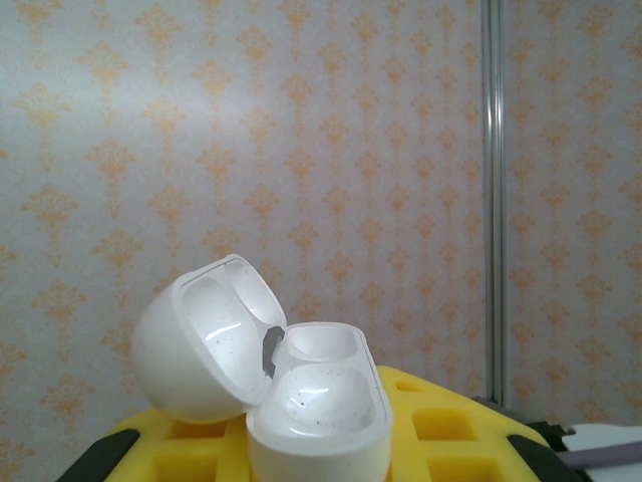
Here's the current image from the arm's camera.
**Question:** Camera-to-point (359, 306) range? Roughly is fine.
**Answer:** About 742 mm

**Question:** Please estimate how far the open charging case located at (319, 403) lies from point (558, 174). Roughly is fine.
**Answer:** About 888 mm

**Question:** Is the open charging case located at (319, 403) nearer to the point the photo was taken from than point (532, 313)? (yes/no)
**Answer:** Yes

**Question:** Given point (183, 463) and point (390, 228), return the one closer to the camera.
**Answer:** Point (183, 463)

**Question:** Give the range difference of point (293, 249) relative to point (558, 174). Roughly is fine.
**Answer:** About -120 mm

